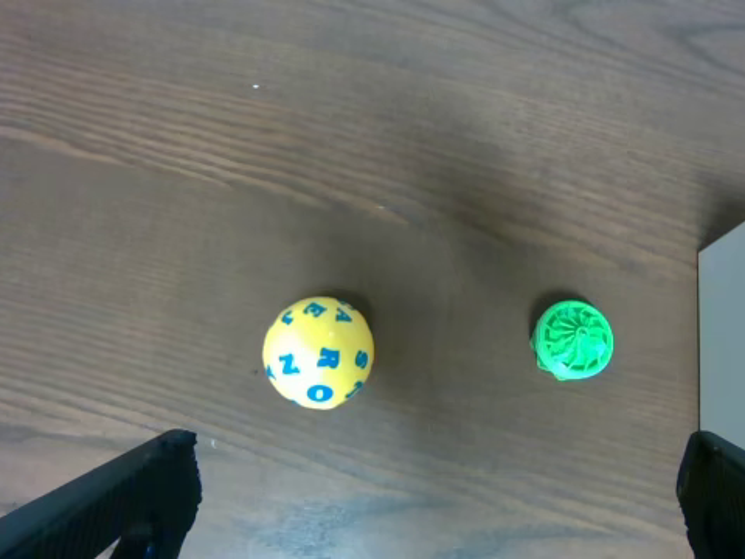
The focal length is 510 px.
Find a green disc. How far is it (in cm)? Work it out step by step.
Pixel: (571, 339)
Edge pixels: (533, 340), (612, 340)
Span in the image = 612 - 533 = 79 px
Real span ≈ 5.1 cm
Depth = focal length * real span / span in the image = 510 * 5.1 / 79 = 32.9 cm
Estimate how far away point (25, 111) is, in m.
0.384
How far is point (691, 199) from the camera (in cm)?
40.5
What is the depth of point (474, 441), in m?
0.329
